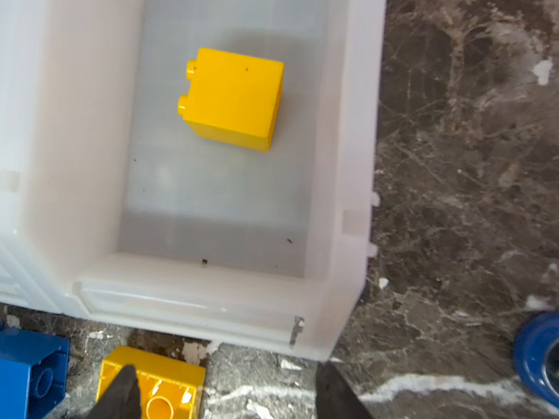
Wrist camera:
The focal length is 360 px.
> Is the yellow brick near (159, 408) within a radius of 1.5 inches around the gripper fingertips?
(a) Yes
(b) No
(b)
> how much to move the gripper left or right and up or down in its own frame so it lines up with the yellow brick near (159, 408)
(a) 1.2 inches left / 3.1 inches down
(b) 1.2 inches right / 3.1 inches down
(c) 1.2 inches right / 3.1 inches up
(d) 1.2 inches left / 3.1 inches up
(a)
